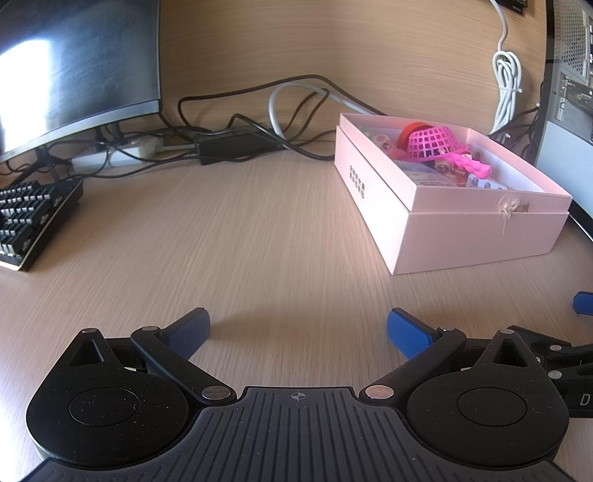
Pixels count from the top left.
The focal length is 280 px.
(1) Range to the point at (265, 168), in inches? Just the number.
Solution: 13.0
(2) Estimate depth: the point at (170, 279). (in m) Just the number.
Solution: 0.186
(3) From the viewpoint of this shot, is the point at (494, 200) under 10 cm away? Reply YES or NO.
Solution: NO.
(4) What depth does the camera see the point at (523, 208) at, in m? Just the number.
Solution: 0.160
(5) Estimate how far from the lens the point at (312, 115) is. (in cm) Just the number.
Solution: 39.2
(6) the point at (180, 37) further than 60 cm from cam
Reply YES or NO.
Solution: NO.
